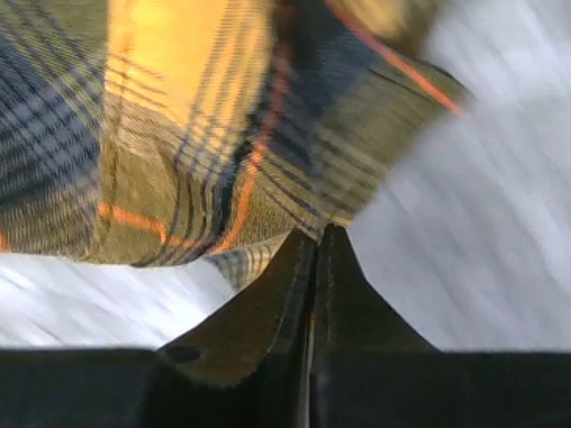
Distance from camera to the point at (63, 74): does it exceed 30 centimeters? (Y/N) N
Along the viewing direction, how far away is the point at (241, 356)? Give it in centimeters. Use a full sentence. The camera sees the point at (241, 356) at a depth of 7.5 centimeters.
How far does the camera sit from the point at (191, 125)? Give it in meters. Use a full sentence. The camera sees the point at (191, 125) at a depth of 0.152 meters.
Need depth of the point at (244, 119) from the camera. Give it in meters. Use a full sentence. The point at (244, 119) sits 0.151 meters from the camera.
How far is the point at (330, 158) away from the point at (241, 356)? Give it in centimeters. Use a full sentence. The point at (330, 158) and the point at (241, 356) sit about 8.9 centimeters from each other.
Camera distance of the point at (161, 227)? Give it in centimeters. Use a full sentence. From the viewpoint of this photo, the point at (161, 227) is 16.4 centimeters away.
